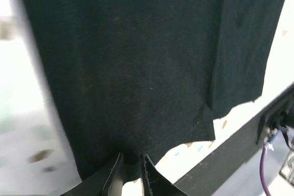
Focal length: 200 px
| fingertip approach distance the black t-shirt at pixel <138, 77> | 0.03 meters |
